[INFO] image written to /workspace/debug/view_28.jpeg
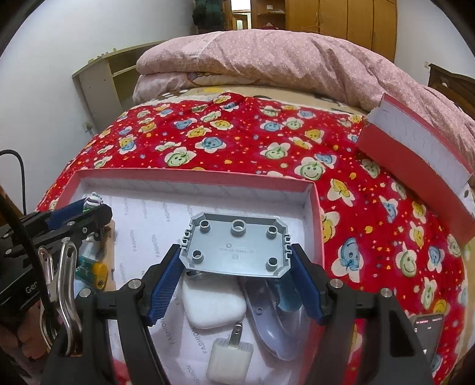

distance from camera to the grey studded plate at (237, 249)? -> 0.112 metres
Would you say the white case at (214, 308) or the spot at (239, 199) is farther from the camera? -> The spot at (239, 199)
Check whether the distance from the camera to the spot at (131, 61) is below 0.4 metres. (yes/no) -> No
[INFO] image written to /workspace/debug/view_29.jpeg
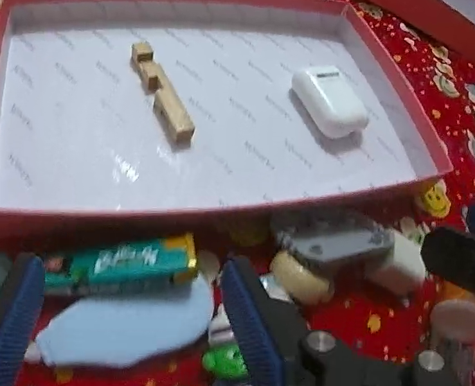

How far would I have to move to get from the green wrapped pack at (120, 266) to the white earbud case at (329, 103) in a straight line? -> 0.165 metres
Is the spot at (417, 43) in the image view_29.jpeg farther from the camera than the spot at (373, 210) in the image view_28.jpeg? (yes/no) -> Yes
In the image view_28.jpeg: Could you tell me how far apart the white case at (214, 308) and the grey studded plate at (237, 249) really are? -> 0.042 metres
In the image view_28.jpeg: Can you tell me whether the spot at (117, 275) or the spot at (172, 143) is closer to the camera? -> The spot at (117, 275)
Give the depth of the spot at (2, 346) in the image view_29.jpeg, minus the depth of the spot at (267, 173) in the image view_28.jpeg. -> -0.123 metres
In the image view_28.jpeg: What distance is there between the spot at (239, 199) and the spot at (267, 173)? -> 0.048 metres
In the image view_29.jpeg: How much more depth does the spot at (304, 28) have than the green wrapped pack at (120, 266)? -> 0.160 metres
